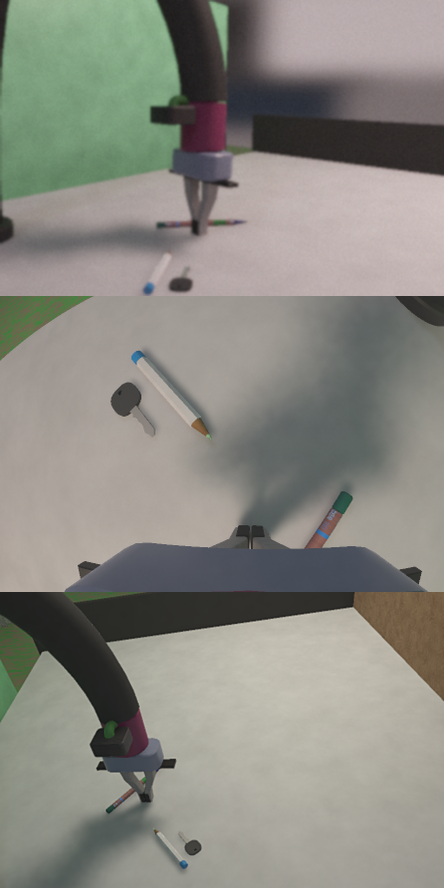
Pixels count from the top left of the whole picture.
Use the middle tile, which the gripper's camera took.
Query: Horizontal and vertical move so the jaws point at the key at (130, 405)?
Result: That's 89 millimeters left and 93 millimeters up.
